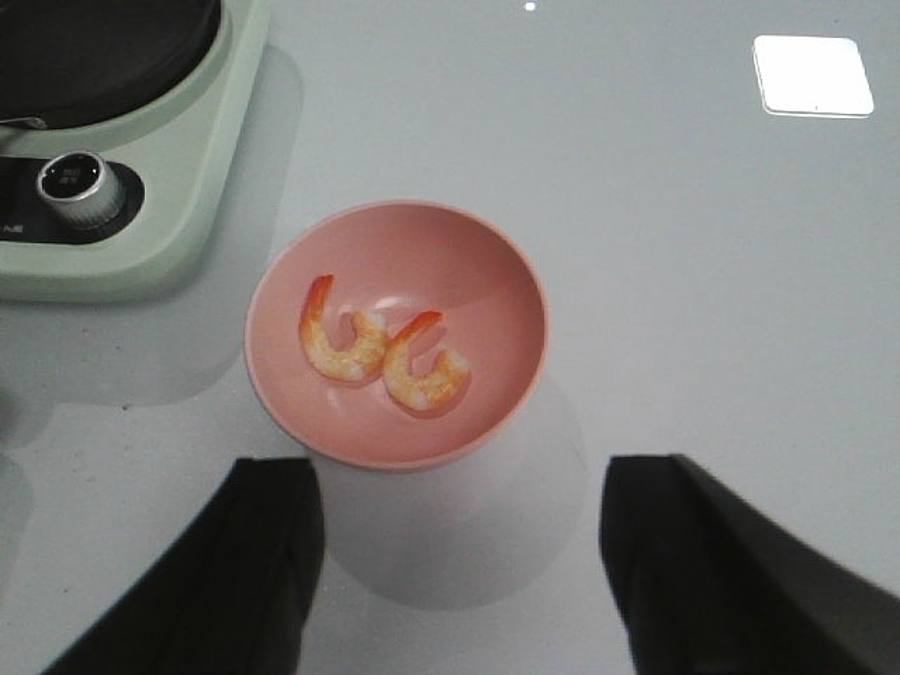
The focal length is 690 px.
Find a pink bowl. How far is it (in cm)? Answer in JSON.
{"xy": [401, 259], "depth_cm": 35.3}
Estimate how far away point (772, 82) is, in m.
0.454
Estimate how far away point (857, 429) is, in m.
0.339
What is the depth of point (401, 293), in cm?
36.1
